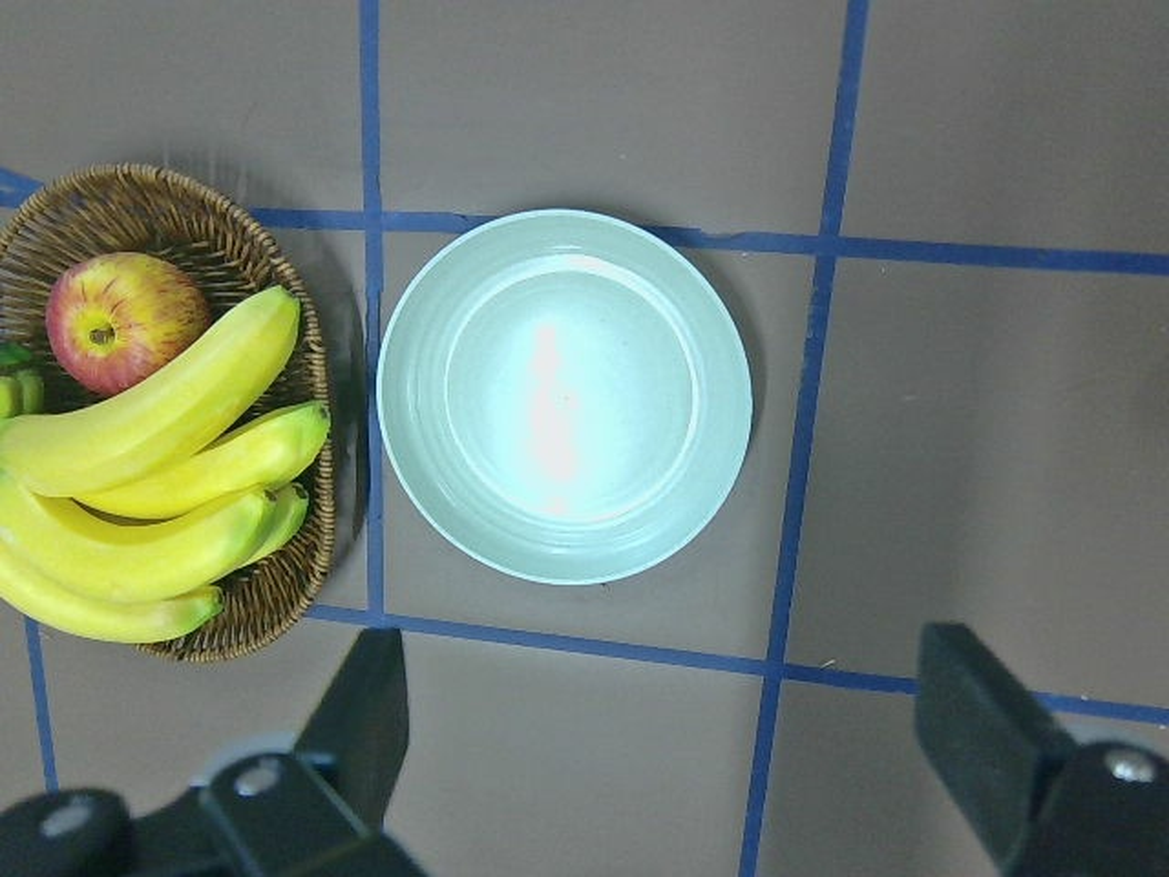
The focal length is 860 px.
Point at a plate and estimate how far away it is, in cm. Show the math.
Location: (567, 379)
Endpoints: (429, 262), (698, 531)
Size in the image = √((698 − 429)² + (531 − 262)²) = 380 px
True size ≈ 19.5 cm
Depth = focal length × true size ÷ size in the image = 860 × 19.5 ÷ 380 = 44.1 cm
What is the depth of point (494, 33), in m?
0.42
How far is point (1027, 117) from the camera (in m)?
0.40
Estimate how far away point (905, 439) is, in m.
0.44
